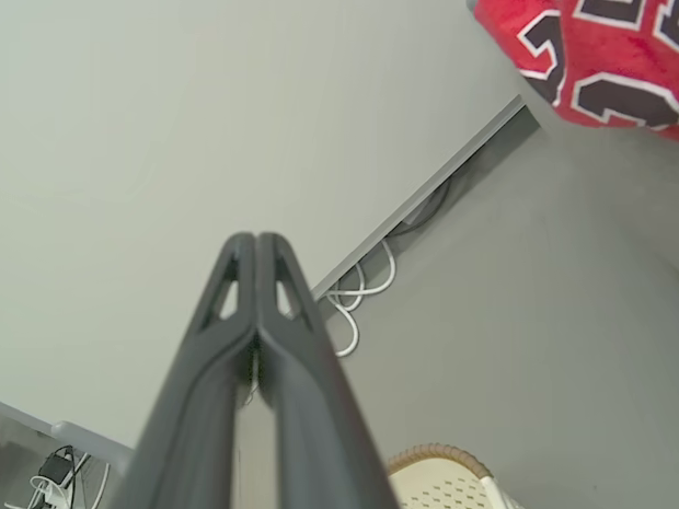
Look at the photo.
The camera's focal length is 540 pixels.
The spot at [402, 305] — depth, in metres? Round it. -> 0.83
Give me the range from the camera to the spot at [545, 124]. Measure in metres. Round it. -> 0.45
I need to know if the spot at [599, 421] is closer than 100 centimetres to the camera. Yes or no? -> yes
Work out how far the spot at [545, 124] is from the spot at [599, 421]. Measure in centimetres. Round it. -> 30
